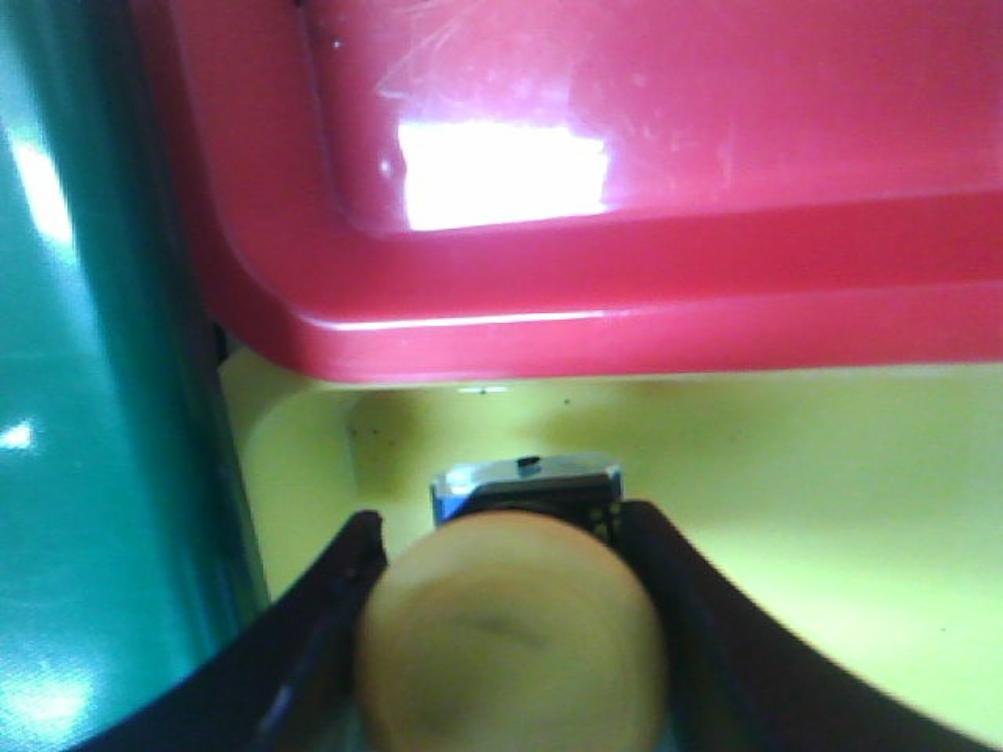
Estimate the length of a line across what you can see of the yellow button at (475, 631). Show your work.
Real size: about 3.5 cm
Opposite edges: (359, 631), (660, 631)
Size in pixels = 660 - 359 = 301 px
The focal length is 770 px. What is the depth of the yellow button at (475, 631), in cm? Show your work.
Depth = focal length * real size / size in pixels = 770 * 3.5 / 301 = 9.0 cm
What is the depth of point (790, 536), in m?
0.177
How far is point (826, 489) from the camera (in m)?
0.172
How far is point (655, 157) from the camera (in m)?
0.157
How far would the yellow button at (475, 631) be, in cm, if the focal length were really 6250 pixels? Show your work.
Depth = focal length * real size / size in pixels = 6250 * 3.5 / 301 = 72.7 cm
